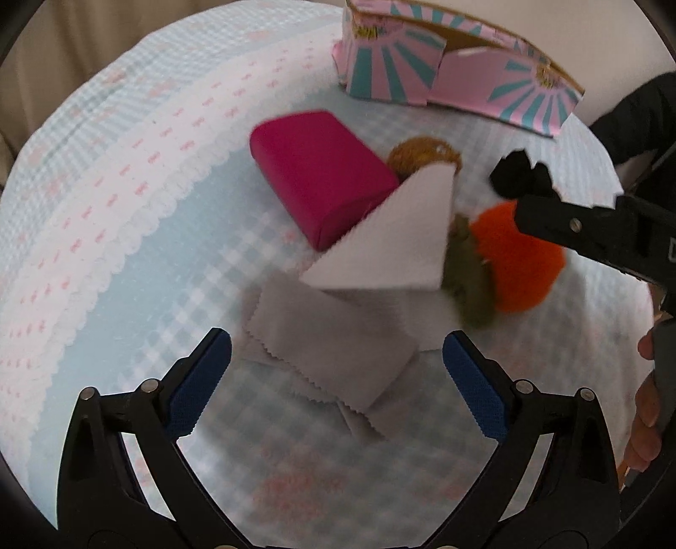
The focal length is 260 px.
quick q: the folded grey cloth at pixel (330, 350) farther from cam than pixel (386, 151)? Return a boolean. False
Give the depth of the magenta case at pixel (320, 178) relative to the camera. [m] 0.145 m
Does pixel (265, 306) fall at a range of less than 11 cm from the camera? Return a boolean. False
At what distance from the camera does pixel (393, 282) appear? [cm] 13.0 cm
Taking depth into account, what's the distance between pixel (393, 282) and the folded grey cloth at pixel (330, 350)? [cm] 5.2 cm
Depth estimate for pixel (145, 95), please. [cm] 24.3 cm
